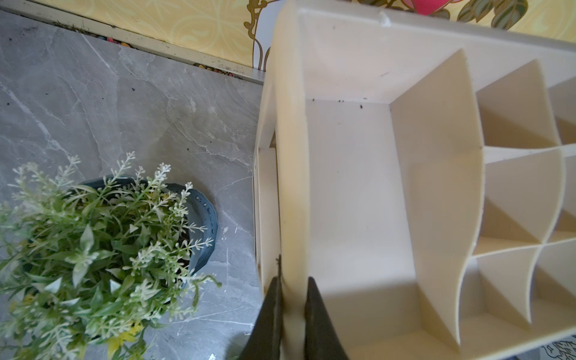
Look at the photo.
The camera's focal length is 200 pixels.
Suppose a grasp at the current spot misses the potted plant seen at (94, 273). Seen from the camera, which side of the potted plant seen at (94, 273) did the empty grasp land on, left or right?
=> Right.
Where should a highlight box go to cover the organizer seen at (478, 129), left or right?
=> Right.
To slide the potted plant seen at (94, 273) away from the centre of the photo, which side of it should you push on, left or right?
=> Right.
